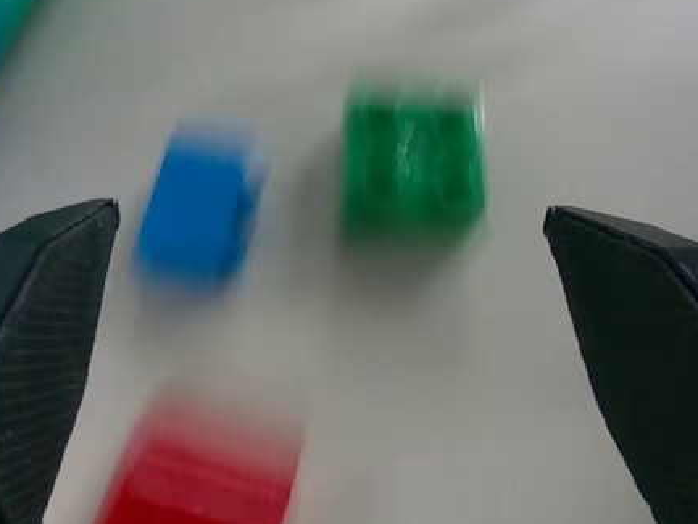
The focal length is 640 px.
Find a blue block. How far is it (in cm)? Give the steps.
Pixel: (197, 226)
Edge pixels: (152, 196), (250, 222)
Span in pixels = sqrt((250 - 152)**2 + (222 - 196)**2) = 101 px
Actual span ~ 2.4 cm
Depth = focal length * actual span / span in pixels = 640 * 2.4 / 101 = 15.2 cm
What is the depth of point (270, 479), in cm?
11.9
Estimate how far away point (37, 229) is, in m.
0.080
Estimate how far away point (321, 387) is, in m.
0.137
